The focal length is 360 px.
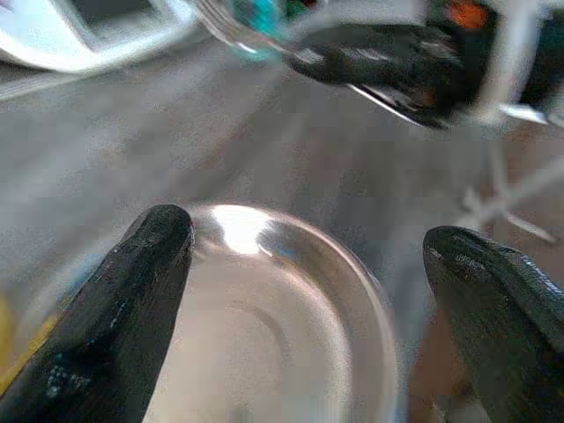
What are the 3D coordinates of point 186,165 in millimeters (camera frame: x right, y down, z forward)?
(-80, -37, 288)

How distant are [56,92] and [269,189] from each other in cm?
29.0

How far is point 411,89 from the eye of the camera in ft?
0.565

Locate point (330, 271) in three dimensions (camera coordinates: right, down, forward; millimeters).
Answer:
(24, 33, 193)

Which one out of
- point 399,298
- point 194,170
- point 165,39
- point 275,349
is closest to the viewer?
point 275,349

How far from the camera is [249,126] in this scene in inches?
12.87

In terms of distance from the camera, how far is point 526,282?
67 mm

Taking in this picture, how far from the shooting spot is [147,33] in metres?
0.421

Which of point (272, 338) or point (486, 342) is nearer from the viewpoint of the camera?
point (486, 342)

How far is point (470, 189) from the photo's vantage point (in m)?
0.258

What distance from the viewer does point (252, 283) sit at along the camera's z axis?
198 mm

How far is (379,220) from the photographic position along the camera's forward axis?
23.9 centimetres

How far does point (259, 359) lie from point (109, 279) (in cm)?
12.1

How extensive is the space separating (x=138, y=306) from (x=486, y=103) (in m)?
0.168

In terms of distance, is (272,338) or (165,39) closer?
(272,338)

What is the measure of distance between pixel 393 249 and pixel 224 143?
169 mm

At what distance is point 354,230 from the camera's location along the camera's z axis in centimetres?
23.4

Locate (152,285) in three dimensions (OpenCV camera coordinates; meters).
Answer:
(-0.026, 0.015, 0.070)

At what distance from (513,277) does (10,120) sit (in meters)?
0.431

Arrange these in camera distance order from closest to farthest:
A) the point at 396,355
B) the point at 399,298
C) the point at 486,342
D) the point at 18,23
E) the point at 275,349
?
the point at 486,342, the point at 396,355, the point at 275,349, the point at 399,298, the point at 18,23

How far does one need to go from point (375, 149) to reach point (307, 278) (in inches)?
5.64

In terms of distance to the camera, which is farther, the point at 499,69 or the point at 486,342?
the point at 499,69

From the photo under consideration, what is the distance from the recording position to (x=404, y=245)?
8.83 inches
